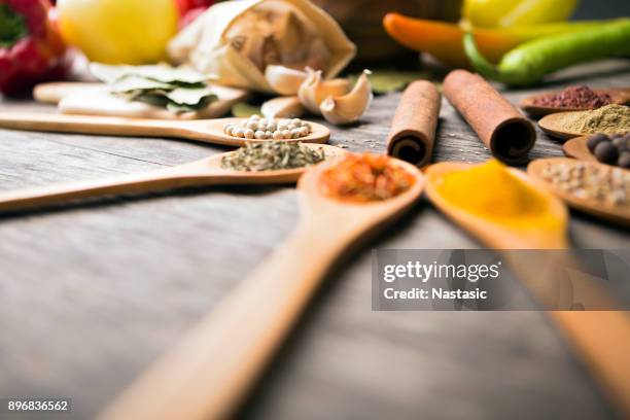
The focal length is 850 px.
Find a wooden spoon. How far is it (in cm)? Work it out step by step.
Location: (497, 230)
Endpoints: (426, 187), (567, 243)
Apparent span = √((567 - 426)² + (243 - 187)²) = 152 px
Actual span ≈ 5.2 cm
Distance = focal length · actual span / apparent span = 850 · 5.2 / 152 = 29.1 cm
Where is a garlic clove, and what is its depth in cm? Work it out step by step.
Location: (348, 103)
Endpoints: (326, 119), (371, 85)
Apparent span = √((371 - 326)² + (119 - 85)²) = 56 px
Actual span ≈ 2.9 cm
Distance = focal length · actual span / apparent span = 850 · 2.9 / 56 = 44.0 cm
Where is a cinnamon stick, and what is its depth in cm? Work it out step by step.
Location: (490, 116)
Endpoints: (449, 73), (526, 159)
Apparent span = √((526 - 449)² + (159 - 73)²) = 115 px
Actual span ≈ 5.1 cm
Distance = focal length · actual span / apparent span = 850 · 5.1 / 115 = 37.7 cm
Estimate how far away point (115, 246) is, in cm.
30.0
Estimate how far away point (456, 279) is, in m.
0.289
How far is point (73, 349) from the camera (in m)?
0.254
